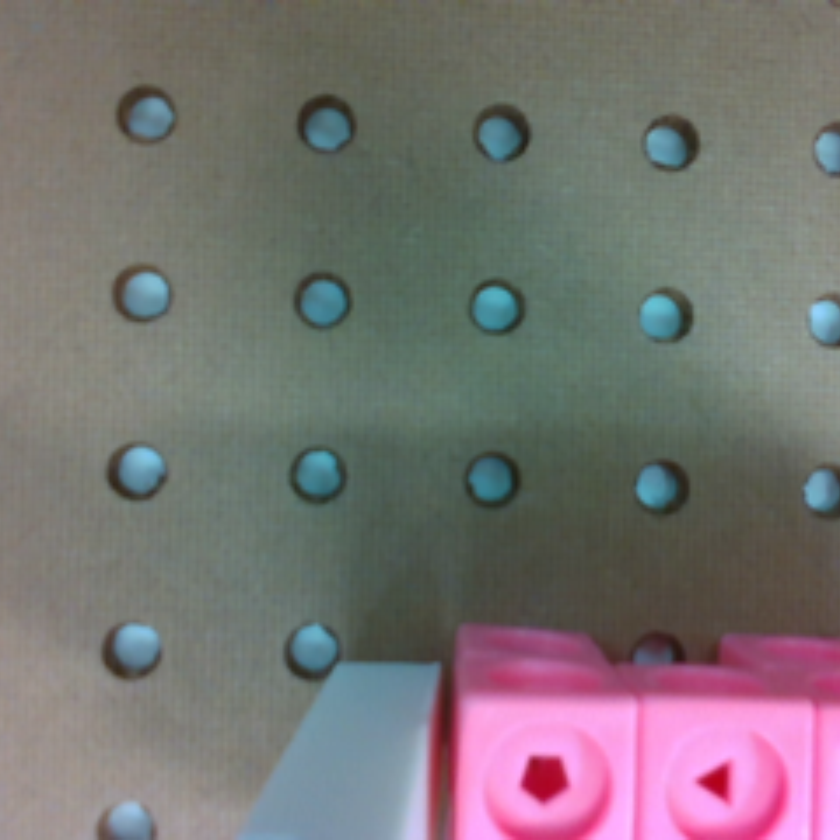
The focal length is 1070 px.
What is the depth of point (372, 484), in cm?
15.6
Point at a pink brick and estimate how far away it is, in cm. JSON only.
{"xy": [726, 747], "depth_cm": 12.1}
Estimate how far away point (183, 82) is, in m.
0.155
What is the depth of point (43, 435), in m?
0.153
